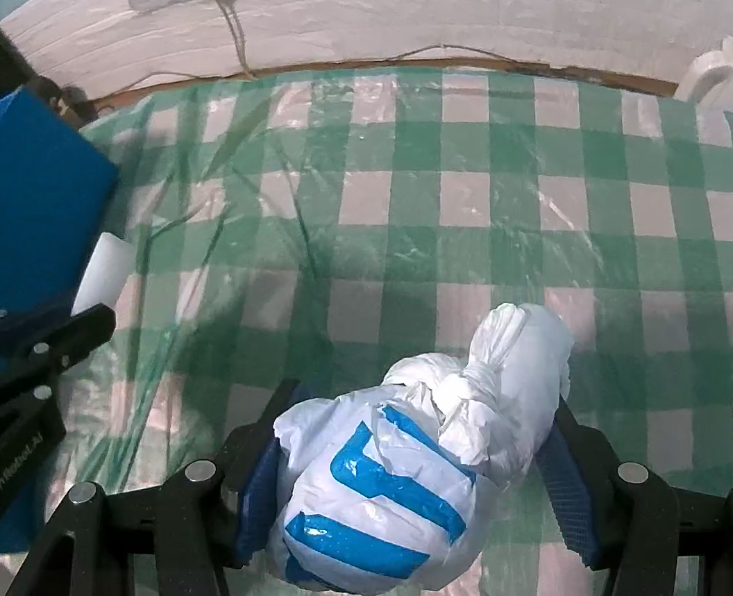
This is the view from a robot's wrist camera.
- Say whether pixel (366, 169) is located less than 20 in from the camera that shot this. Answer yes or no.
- Yes
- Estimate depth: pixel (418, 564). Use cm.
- 7.2 cm
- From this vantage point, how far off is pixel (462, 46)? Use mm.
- 669 mm
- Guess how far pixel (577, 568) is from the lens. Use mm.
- 164 mm
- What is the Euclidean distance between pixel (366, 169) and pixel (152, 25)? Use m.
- 0.801 m
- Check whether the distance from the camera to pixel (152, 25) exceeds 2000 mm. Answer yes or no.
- No
